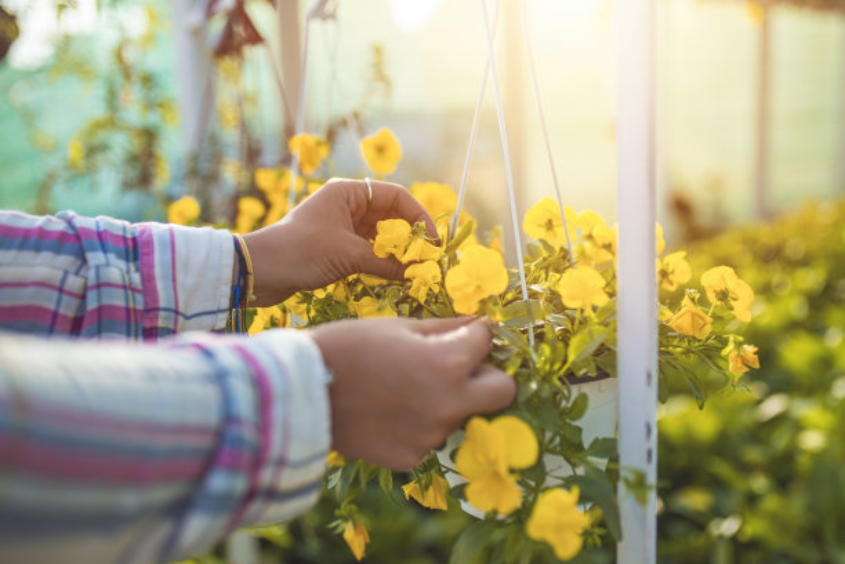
Q1. width of the green leaf located at column 601, row 497? Round it.
A1. 0.02m, roughly.

Q2. What's the camera's distance to the yellow flower located at column 496, row 461? Round it.
A2. About 0.55m.

Q3. Please determine how far apart the beaded bracelet located at column 238, row 290 and the green leaf located at column 601, row 497 are. Round it.
A3. roughly 0.29m

Q4. With the gripper opened to 0.1m, will the yellow flower located at column 496, row 461 fit between the fingers? Yes or no?
A4. yes

Q5. Depth of the green leaf located at column 601, row 497 from the viewer? Round it.
A5. Its depth is about 0.57m.

Q6. Between the two, the green leaf located at column 601, row 497 and the beaded bracelet located at column 238, row 290, which is the larger?
A6. Probably the beaded bracelet.

